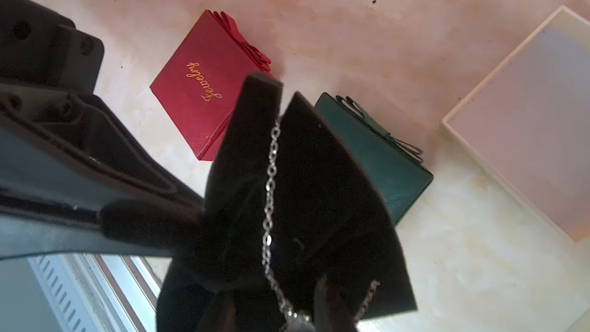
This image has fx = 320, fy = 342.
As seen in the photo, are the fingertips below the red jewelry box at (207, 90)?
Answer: yes
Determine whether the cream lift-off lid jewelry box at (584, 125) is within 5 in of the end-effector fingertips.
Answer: no
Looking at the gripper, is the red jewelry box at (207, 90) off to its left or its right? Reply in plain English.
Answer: left
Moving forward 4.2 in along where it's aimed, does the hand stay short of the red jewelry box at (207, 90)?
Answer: yes
